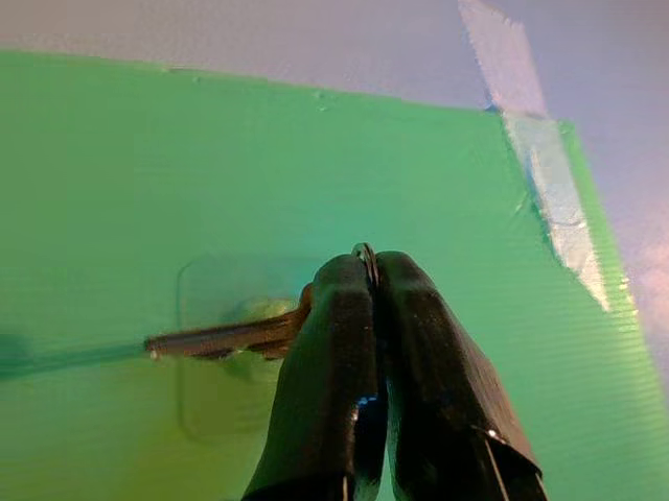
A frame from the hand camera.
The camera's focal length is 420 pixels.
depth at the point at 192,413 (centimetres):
11
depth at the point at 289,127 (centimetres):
16
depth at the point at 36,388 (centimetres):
10
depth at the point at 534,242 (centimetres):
19
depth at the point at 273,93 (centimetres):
16
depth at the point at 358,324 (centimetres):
7
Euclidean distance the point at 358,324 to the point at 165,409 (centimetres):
7
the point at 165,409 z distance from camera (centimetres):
11
